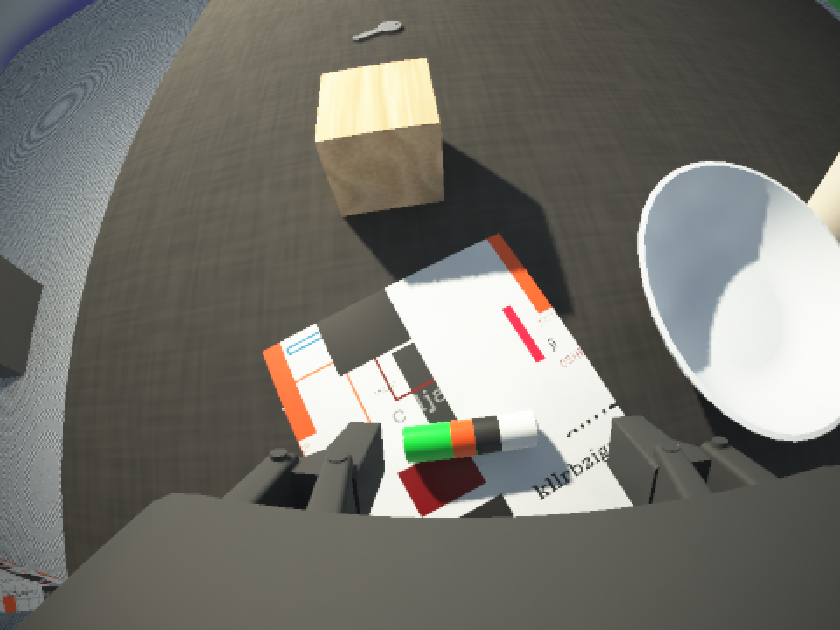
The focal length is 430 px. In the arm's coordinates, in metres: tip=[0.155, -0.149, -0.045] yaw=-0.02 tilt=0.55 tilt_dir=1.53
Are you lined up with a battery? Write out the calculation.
Battery: pixel (469, 436)
Going straight down, the gripper lands at: (489, 458)
Offset right in the picture ~ -0.008 m
Offset up in the picture ~ 0.007 m
Picture right, in the arm's axes = (cos(yaw), sin(yaw)) = (cos(-0.02), sin(-0.02)) = (1.000, -0.020)
Picture up, in the arm's axes = (-sin(yaw), cos(yaw)) = (0.020, 1.000)
Move = offset right * picture right + offset up * picture up = -0.008 * (1.000, -0.020) + 0.007 * (0.020, 1.000) = (-0.008, 0.007) m
New position = tip + move = (0.155, -0.149) + (-0.008, 0.007) = (0.147, -0.142) m
Distance to move = sqrt((-0.008)**2 + 0.007**2) = 0.011 m
Lined up (within 0.02 m)? 0.011 < 0.02, so yes
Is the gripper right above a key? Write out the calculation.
Key: pixel (380, 28)
Going straight down, the gripper lands at: (489, 458)
Offset right in the picture ~ -0.077 m
Offset up in the picture ~ 0.333 m
Picture right, in the arm's axes = (cos(yaw), sin(yaw)) = (cos(-0.02), sin(-0.02)) = (1.000, -0.020)
Picture up, in the arm's axes = (-sin(yaw), cos(yaw)) = (0.020, 1.000)
Move = offset right * picture right + offset up * picture up = -0.077 * (1.000, -0.020) + 0.333 * (0.020, 1.000) = (-0.070, 0.335) m
New position = tip + move = (0.155, -0.149) + (-0.070, 0.335) = (0.085, 0.186) m
Distance to move = sqrt((-0.070)**2 + 0.335**2) = 0.342 m
Lined up (within 0.02 m)? 0.342 >= 0.02, so no
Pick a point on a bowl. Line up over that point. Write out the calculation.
Bowl: pixel (755, 300)
Going straight down, the gripper lands at: (489, 458)
Offset right in the picture ~ 0.156 m
Offset up in the picture ~ 0.073 m
Picture right, in the arm's axes = (cos(yaw), sin(yaw)) = (cos(-0.02), sin(-0.02)) = (1.000, -0.020)
Picture up, in the arm's axes = (-sin(yaw), cos(yaw)) = (0.020, 1.000)
Move = offset right * picture right + offset up * picture up = 0.156 * (1.000, -0.020) + 0.073 * (0.020, 1.000) = (0.157, 0.070) m
New position = tip + move = (0.155, -0.149) + (0.157, 0.070) = (0.312, -0.079) m
Distance to move = sqrt(0.157**2 + 0.070**2) = 0.172 m
Lined up to begin with (within 0.02 m)? 0.172 >= 0.02, so no
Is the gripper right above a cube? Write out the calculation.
Cube: pixel (380, 137)
Going straight down, the gripper lands at: (489, 458)
Offset right in the picture ~ -0.047 m
Offset up in the picture ~ 0.131 m
Picture right, in the arm's axes = (cos(yaw), sin(yaw)) = (cos(-0.02), sin(-0.02)) = (1.000, -0.020)
Picture up, in the arm's axes = (-sin(yaw), cos(yaw)) = (0.020, 1.000)
Move = offset right * picture right + offset up * picture up = -0.047 * (1.000, -0.020) + 0.131 * (0.020, 1.000) = (-0.044, 0.132) m
New position = tip + move = (0.155, -0.149) + (-0.044, 0.132) = (0.111, -0.017) m
Distance to move = sqrt((-0.044)**2 + 0.132**2) = 0.139 m
Lined up (within 0.02 m)? 0.139 >= 0.02, so no
